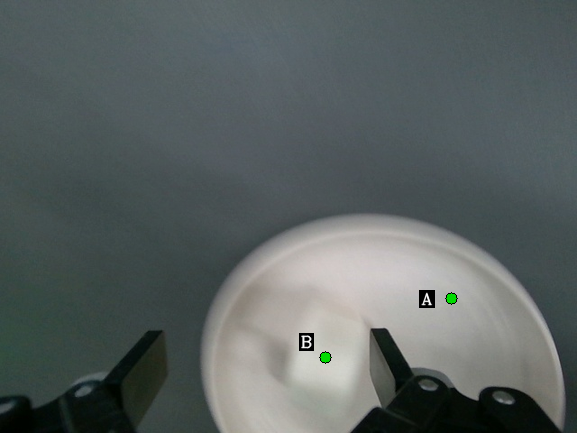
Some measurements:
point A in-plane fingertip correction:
10.4 cm to the right and 1.3 cm up
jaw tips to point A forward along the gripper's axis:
4.0 cm
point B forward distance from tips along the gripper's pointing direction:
6.1 cm
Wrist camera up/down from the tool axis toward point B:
down
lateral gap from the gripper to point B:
3.2 cm to the right
